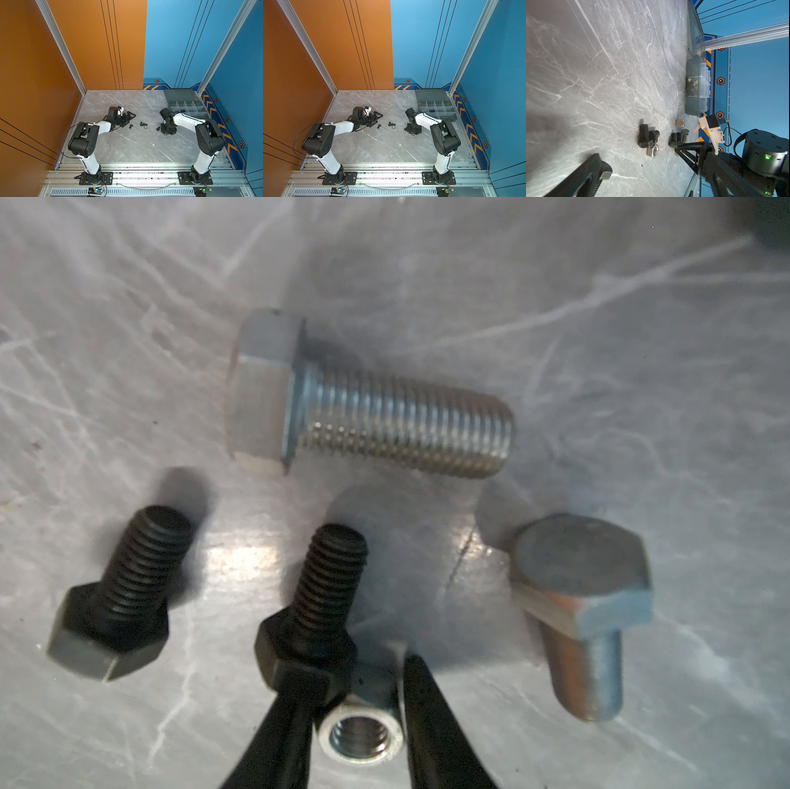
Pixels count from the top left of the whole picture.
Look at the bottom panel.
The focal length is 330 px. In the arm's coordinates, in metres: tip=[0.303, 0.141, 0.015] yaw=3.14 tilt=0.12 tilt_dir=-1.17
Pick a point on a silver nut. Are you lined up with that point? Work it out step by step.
Silver nut: pixel (360, 735)
Spot straight below the gripper: (355, 673)
Offset right in the image ≈ 0.001 m
Offset up in the image ≈ -0.012 m
Image right, in the arm's axes = (cos(yaw), sin(yaw)) = (cos(3.14), sin(3.14)) = (-1.000, 0.002)
Image up, in the arm's axes = (-sin(yaw), cos(yaw)) = (-0.002, -1.000)
Move = offset right * image right + offset up * image up = 0.001 * (-1.000, 0.002) + (-0.012) * (-0.002, -1.000) = (-0.001, 0.012) m
New position = tip + move = (0.303, 0.141) + (-0.001, 0.012) = (0.302, 0.153) m
Length of the move = sqrt((-0.001)^2 + 0.012^2) = 0.012 m
Lined up (within 0.02 m)? 0.012 < 0.02, so yes
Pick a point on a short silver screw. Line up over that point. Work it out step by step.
Short silver screw: pixel (584, 607)
Spot straight below the gripper: (355, 673)
Offset right in the image ≈ 0.043 m
Offset up in the image ≈ 0.039 m
Image right, in the arm's axes = (cos(yaw), sin(yaw)) = (cos(3.14), sin(3.14)) = (-1.000, 0.002)
Image up, in the arm's axes = (-sin(yaw), cos(yaw)) = (-0.002, -1.000)
Move = offset right * image right + offset up * image up = 0.043 * (-1.000, 0.002) + 0.039 * (-0.002, -1.000) = (-0.043, -0.039) m
New position = tip + move = (0.303, 0.141) + (-0.043, -0.039) = (0.260, 0.102) m
Length of the move = sqrt((-0.043)^2 + (-0.039)^2) = 0.058 m
Already lined up (within 0.02 m)? 0.058 >= 0.02, so no
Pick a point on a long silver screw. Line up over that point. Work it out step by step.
Long silver screw: pixel (368, 402)
Spot straight below the gripper: (355, 673)
Offset right in the image ≈ 0.003 m
Offset up in the image ≈ 0.073 m
Image right, in the arm's axes = (cos(yaw), sin(yaw)) = (cos(3.14), sin(3.14)) = (-1.000, 0.002)
Image up, in the arm's axes = (-sin(yaw), cos(yaw)) = (-0.002, -1.000)
Move = offset right * image right + offset up * image up = 0.003 * (-1.000, 0.002) + 0.073 * (-0.002, -1.000) = (-0.003, -0.073) m
New position = tip + move = (0.303, 0.141) + (-0.003, -0.073) = (0.300, 0.068) m
Length of the move = sqrt((-0.003)^2 + (-0.073)^2) = 0.073 m
Already lined up (within 0.02 m)? 0.073 >= 0.02, so no
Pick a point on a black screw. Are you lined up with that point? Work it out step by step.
Black screw: pixel (311, 607)
Spot straight below the gripper: (355, 673)
Offset right in the image ≈ -0.009 m
Offset up in the image ≈ 0.031 m
Image right, in the arm's axes = (cos(yaw), sin(yaw)) = (cos(3.14), sin(3.14)) = (-1.000, 0.002)
Image up, in the arm's axes = (-sin(yaw), cos(yaw)) = (-0.002, -1.000)
Move = offset right * image right + offset up * image up = -0.009 * (-1.000, 0.002) + 0.031 * (-0.002, -1.000) = (0.009, -0.031) m
New position = tip + move = (0.303, 0.141) + (0.009, -0.031) = (0.312, 0.110) m
Length of the move = sqrt(0.009^2 + (-0.031)^2) = 0.032 m
Lined up (within 0.02 m)? 0.032 >= 0.02, so no
